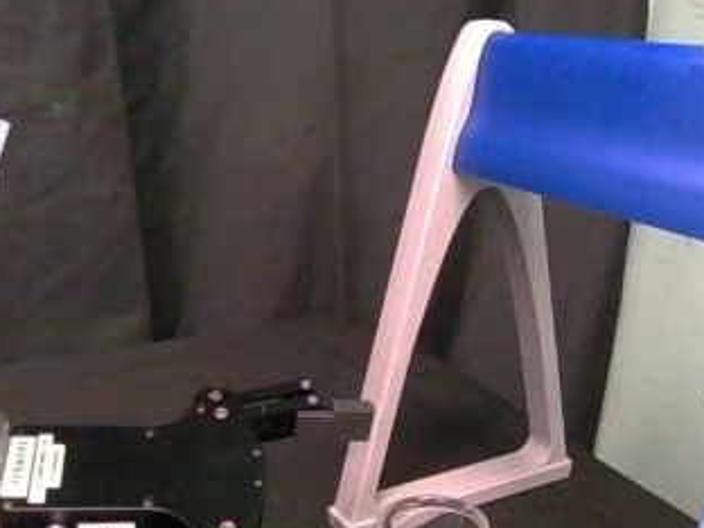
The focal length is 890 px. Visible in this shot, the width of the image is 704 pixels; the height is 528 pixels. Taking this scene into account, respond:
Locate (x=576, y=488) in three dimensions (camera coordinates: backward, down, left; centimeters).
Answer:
(-56.2, 14.5, -14.5)

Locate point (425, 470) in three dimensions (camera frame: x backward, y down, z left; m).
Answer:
(-0.584, 0.138, -0.049)

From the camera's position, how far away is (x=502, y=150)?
434mm

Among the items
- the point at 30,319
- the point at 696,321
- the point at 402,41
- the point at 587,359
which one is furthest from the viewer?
the point at 587,359

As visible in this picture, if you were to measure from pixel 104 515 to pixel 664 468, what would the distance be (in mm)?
781

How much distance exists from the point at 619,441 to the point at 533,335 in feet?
1.78

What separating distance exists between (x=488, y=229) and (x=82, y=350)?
42.0cm

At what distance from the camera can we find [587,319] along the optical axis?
3.155 feet

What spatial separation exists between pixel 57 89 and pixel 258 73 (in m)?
0.17

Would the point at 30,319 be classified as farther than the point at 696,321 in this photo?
No

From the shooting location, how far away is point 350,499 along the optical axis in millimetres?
500

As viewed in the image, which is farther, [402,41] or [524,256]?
[402,41]

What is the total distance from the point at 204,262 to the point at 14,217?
0.551ft

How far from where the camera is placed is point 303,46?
0.78 m

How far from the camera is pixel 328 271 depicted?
0.86 metres

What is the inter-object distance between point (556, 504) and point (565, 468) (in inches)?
1.46

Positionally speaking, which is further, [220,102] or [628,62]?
[220,102]

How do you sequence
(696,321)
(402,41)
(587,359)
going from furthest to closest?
(587,359)
(696,321)
(402,41)

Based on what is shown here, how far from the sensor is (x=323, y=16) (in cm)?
77.9

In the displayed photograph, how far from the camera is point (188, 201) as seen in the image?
30.90 inches

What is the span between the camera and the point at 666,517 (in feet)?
1.73

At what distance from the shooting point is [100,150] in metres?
0.73

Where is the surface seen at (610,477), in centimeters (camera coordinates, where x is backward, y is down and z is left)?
(-57.5, 14.1, -17.1)
